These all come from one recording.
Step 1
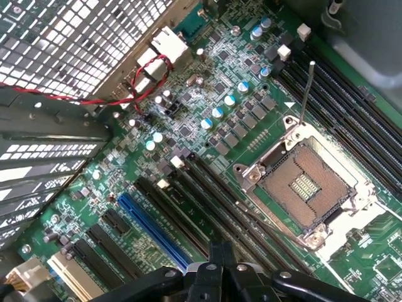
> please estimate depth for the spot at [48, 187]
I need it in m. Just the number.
0.200
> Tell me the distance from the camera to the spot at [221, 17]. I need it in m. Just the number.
0.203
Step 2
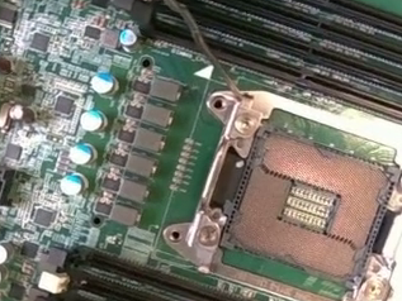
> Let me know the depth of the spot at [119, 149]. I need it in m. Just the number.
0.204
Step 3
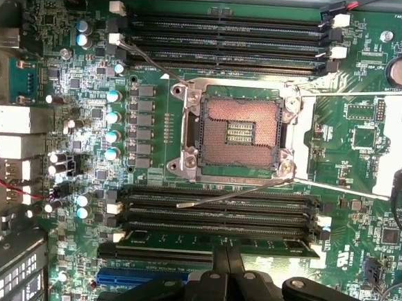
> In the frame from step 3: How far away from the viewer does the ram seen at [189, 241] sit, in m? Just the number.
0.193
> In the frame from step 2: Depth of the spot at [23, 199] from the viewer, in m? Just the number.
0.204
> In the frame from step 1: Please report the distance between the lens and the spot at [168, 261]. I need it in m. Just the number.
0.216
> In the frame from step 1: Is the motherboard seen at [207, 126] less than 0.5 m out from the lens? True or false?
true
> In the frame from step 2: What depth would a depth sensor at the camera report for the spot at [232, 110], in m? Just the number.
0.200
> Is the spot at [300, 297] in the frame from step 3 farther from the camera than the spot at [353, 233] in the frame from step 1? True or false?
false
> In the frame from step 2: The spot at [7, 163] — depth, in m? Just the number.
0.205
